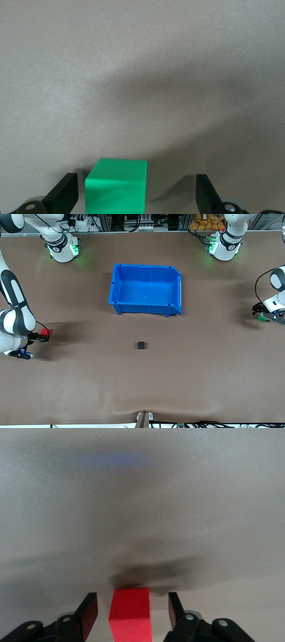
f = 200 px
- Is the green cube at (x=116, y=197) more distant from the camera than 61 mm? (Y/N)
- Y
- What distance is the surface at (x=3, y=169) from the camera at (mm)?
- approximately 153 mm
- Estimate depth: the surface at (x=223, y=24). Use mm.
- approximately 135 mm
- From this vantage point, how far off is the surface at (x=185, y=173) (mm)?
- approximately 146 mm
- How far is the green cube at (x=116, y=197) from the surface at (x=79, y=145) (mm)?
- approximately 49 mm
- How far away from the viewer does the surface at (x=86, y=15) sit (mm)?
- approximately 140 mm
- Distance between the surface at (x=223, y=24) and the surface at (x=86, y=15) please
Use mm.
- approximately 94 mm
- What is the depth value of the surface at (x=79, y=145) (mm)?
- approximately 149 mm
